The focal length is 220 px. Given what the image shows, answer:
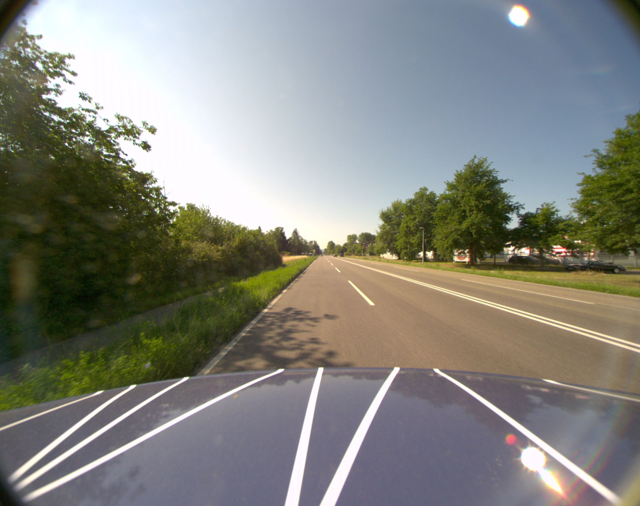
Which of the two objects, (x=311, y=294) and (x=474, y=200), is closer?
(x=311, y=294)

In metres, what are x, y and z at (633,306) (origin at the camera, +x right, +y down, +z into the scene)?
(9.75, 1.60, 7.01)

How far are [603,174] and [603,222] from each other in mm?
2953

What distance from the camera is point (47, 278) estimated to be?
193 inches

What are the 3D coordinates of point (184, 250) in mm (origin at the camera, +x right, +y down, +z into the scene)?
(-7892, -271, 12935)

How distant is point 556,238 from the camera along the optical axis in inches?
953

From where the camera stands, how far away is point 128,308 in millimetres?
6868

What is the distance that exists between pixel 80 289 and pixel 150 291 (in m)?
3.32

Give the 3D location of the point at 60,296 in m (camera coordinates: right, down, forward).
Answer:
(-6.10, 0.95, 5.26)

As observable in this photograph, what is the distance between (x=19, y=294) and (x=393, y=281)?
13.0 metres

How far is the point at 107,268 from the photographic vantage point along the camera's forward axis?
6354 mm

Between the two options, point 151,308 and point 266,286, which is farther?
point 266,286

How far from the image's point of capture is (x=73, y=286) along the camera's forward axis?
5.83 m

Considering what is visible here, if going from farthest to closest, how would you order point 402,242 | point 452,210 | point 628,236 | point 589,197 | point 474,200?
point 402,242 → point 452,210 → point 474,200 → point 589,197 → point 628,236

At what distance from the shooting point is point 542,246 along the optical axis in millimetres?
25051

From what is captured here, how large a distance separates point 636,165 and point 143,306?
74.0ft

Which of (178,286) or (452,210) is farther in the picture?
(452,210)

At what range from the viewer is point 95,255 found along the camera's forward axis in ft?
19.7

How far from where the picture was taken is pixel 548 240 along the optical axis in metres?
25.6

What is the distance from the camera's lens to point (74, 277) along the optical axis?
569 centimetres

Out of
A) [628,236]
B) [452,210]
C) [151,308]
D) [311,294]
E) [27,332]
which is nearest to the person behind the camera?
[27,332]

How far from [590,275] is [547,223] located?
31.4 ft

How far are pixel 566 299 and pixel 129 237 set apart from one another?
15.0 meters
